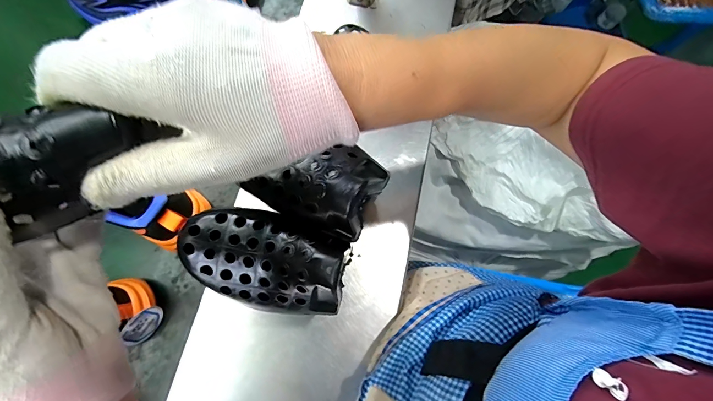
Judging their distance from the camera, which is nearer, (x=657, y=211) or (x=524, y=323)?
(x=657, y=211)

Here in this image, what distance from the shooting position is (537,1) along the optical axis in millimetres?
1396

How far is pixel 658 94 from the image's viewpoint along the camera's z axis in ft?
0.662

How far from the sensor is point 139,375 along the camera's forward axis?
0.399 meters

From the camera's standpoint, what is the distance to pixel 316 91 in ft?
0.463

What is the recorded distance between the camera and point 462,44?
187 millimetres

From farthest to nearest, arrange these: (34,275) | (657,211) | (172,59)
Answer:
(657,211) → (34,275) → (172,59)

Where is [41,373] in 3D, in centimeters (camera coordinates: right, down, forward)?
(-12.1, 6.7, 12.9)

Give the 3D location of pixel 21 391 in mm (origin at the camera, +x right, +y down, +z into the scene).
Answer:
(-124, 71, 124)

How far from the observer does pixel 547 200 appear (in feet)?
2.520

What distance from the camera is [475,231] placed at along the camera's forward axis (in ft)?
2.746

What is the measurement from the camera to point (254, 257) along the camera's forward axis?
10.87 inches

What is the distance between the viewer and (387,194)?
456 mm

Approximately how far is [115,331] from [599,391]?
9.61 inches

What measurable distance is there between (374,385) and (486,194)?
0.574 metres

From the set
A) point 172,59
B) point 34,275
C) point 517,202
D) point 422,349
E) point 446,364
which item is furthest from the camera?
point 517,202

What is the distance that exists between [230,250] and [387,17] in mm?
459

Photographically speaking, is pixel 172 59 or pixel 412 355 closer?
pixel 172 59

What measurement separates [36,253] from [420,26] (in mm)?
559

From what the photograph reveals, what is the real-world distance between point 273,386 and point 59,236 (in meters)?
0.297

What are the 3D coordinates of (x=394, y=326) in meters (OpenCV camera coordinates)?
(0.044, 0.145, 0.384)

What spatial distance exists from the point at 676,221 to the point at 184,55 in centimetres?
25.2

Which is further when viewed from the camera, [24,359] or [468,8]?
[468,8]
